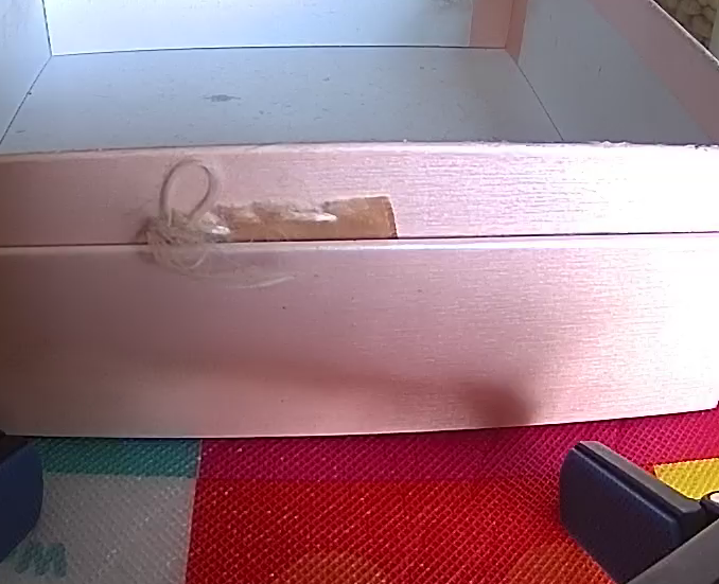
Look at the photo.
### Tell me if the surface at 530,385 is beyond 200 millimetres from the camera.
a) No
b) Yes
a

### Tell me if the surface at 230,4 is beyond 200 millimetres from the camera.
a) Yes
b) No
a

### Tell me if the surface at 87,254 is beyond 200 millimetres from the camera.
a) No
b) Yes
a

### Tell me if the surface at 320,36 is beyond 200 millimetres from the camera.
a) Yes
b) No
a

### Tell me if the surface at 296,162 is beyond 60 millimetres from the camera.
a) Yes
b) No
a

